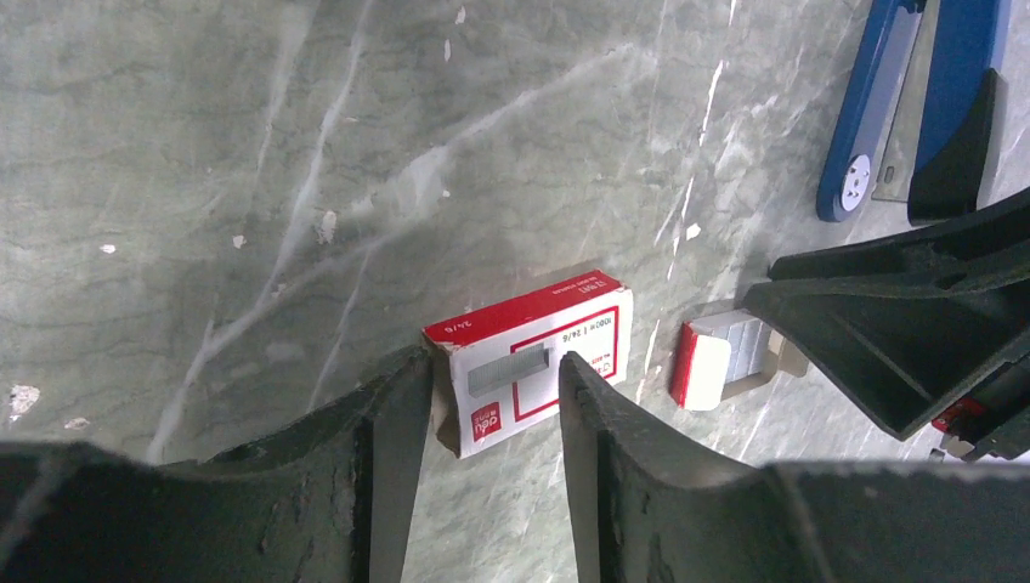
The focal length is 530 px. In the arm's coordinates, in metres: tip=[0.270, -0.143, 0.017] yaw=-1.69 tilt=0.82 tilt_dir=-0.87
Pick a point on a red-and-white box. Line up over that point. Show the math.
Red-and-white box: at (502, 345)
Spot straight below the gripper: (492, 356)
Gap right in the image ≈ 0.002 m
Gap up in the image ≈ 0.003 m
Image right, in the arm's axes = (cos(yaw), sin(yaw)) = (cos(-1.69), sin(-1.69)) = (-0.119, -0.993)
Image up, in the arm's axes = (-sin(yaw), cos(yaw)) = (0.993, -0.119)
Move = gap right × image right + gap up × image up = 0.002 × (-0.119, -0.993) + 0.003 × (0.993, -0.119) = (0.003, -0.002) m
Goal = tip + move = (0.270, -0.143) + (0.003, -0.002) = (0.273, -0.145) m
Length of the move = √(0.003² + (-0.002)²) = 0.004 m
Lined up before the move (within 0.02 m)? 0.004 < 0.02, so yes
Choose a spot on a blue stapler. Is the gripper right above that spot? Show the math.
Blue stapler: at (945, 181)
Spot straight below the gripper: (492, 356)
Gap right in the image ≈ 0.213 m
Gap up in the image ≈ 0.042 m
Image right, in the arm's axes = (cos(yaw), sin(yaw)) = (cos(-1.69), sin(-1.69)) = (-0.119, -0.993)
Image up, in the arm's axes = (-sin(yaw), cos(yaw)) = (0.993, -0.119)
Move = gap right × image right + gap up × image up = 0.213 × (-0.119, -0.993) + 0.042 × (0.993, -0.119) = (0.016, -0.217) m
Goal = tip + move = (0.270, -0.143) + (0.016, -0.217) = (0.286, -0.360) m
Length of the move = √(0.016² + (-0.217)²) = 0.218 m
Lined up (within 0.02 m)? 0.218 ≥ 0.02, so no
